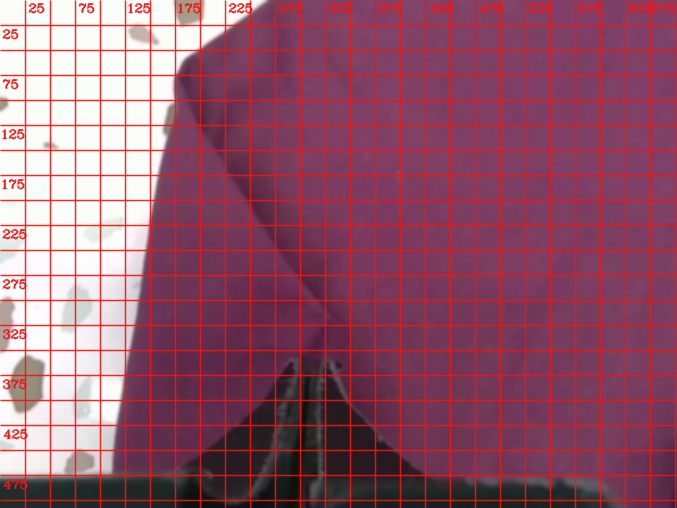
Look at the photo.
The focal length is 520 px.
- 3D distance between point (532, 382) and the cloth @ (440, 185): 81 mm
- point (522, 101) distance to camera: 194 mm
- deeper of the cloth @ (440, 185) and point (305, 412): the cloth @ (440, 185)
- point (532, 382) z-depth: 191 mm
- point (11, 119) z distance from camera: 185 mm
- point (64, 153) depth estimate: 185 mm
